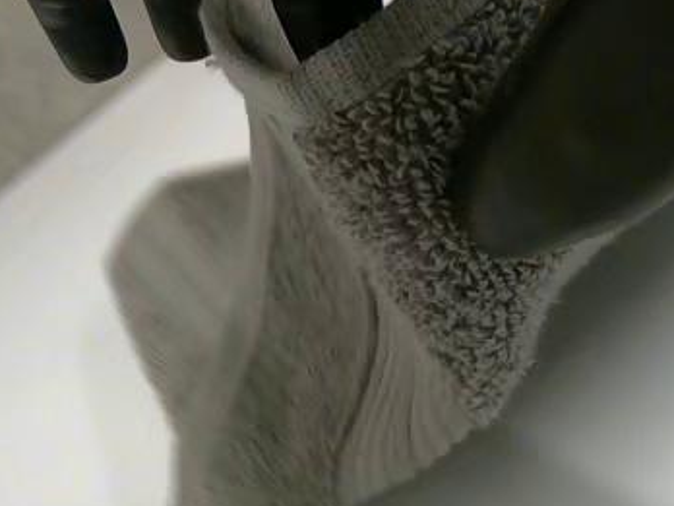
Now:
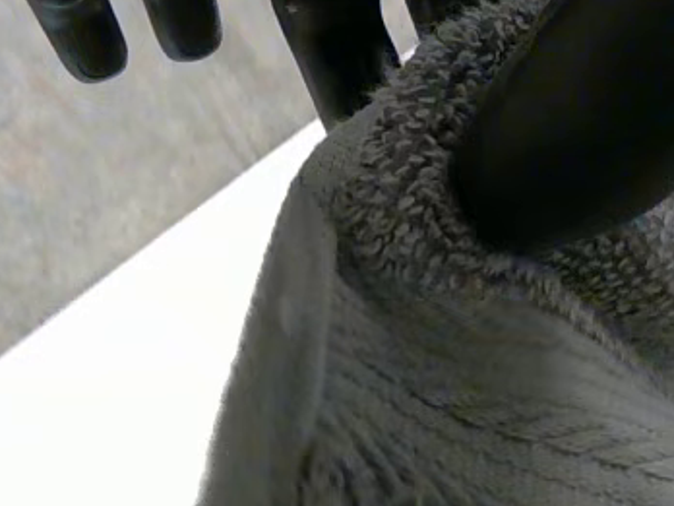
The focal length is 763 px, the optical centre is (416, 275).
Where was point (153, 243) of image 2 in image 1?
[141, 79]
